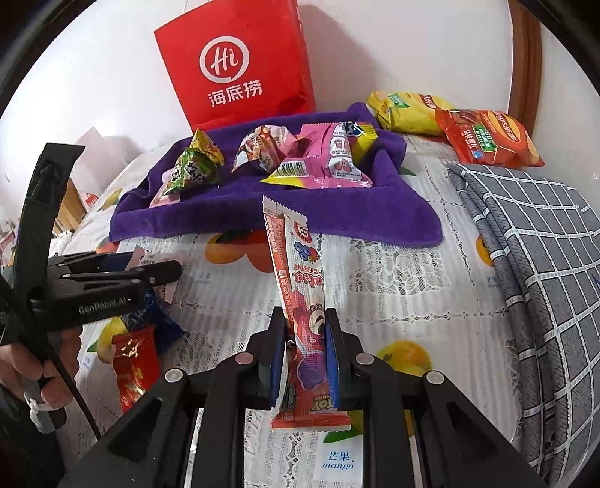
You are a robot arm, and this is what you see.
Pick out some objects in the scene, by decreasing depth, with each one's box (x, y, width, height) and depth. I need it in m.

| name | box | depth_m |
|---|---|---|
| yellow snack bag | [366, 91, 88, 45] | 0.272 |
| yellow snack bag | [189, 128, 36, 38] | 0.270 |
| green snack packet | [162, 148, 58, 48] | 0.230 |
| yellow snack bag | [345, 122, 33, 43] | 0.197 |
| purple towel | [110, 103, 332, 144] | 0.166 |
| red snack packet | [112, 325, 48, 88] | 0.105 |
| red snack packet | [263, 197, 87, 234] | 0.087 |

